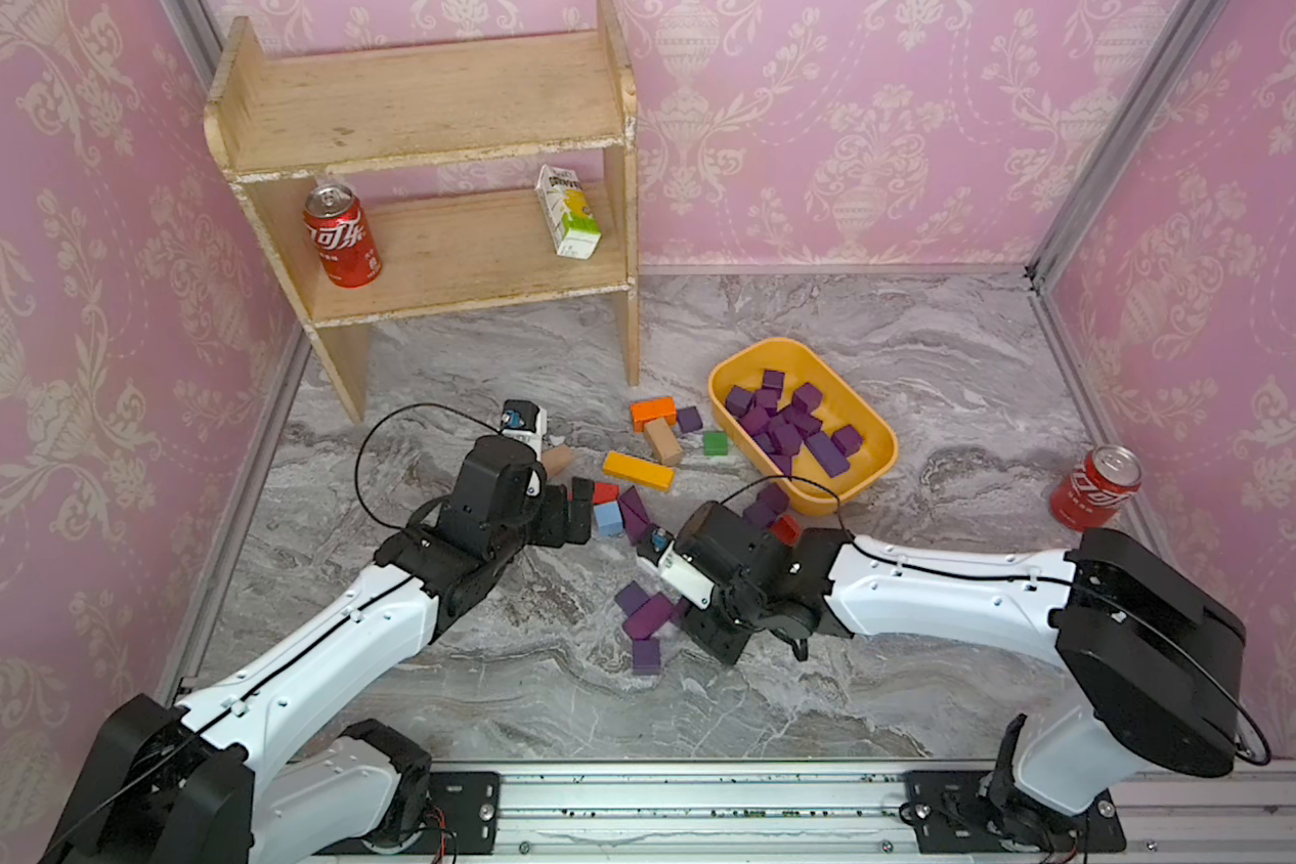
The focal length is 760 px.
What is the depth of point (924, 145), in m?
1.083
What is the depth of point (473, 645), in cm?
86.1
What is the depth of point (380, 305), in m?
0.903
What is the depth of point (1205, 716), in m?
0.438
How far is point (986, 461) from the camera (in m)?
1.009
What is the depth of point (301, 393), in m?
1.090
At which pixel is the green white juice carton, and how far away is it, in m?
(571, 223), 0.912 m
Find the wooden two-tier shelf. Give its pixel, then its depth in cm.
(449, 252), 96.0 cm
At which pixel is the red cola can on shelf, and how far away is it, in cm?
(347, 247), 85.8 cm
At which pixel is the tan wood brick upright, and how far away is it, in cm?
(660, 435), 101.1 cm
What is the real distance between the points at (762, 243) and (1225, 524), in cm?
70.4
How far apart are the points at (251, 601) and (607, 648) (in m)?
0.425
